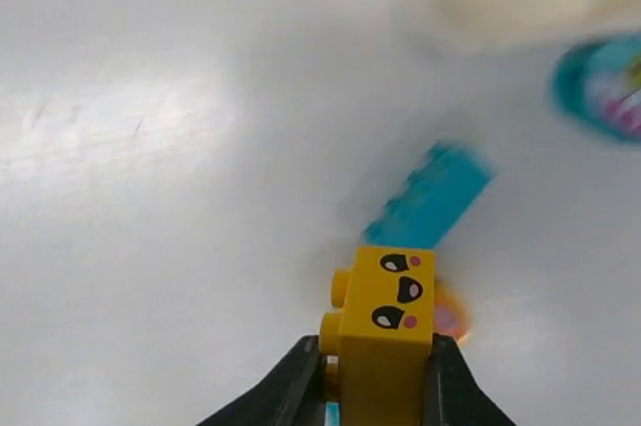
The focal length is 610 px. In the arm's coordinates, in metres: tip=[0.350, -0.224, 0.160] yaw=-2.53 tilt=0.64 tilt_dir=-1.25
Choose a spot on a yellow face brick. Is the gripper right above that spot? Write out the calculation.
Yellow face brick: pixel (385, 344)
Spot straight below the gripper: (359, 352)
Error right in the picture ≈ 0.003 m
Error up in the picture ≈ 0.008 m
Picture right, in the arm's axes = (cos(yaw), sin(yaw)) = (cos(-2.53), sin(-2.53)) = (-0.819, -0.574)
Picture up, in the arm's axes = (-sin(yaw), cos(yaw)) = (0.574, -0.819)
Move = error right × picture right + error up × picture up = 0.003 × (-0.819, -0.574) + 0.008 × (0.574, -0.819) = (0.002, -0.008) m
Target = tip + move = (0.350, -0.224) + (0.002, -0.008) = (0.352, -0.232) m
Distance to move = √(0.002² + (-0.008)²) = 0.008 m
Lined up (within 0.02 m)? 0.008 < 0.02, so yes
